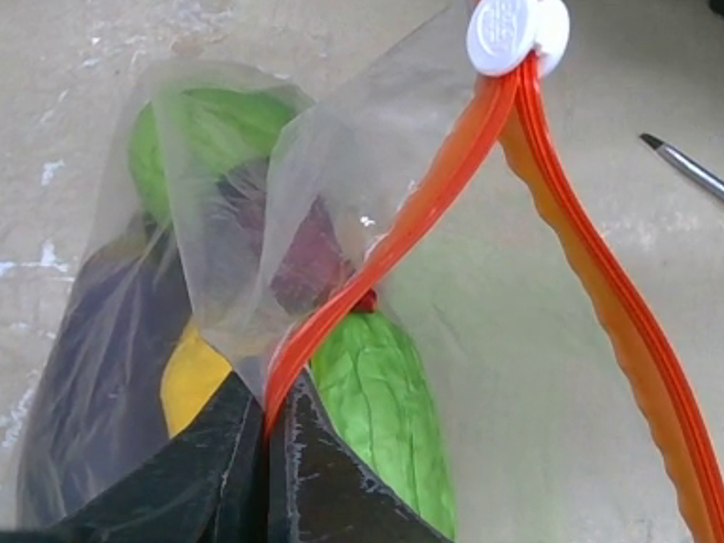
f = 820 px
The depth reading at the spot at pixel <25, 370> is 34.4 cm.
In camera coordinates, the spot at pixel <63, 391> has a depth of 33.1 cm.
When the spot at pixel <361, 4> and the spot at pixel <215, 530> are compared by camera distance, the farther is the spot at pixel <361, 4>.
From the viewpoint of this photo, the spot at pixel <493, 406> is 35.8 cm away.
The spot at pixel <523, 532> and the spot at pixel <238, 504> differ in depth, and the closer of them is the spot at pixel <238, 504>.
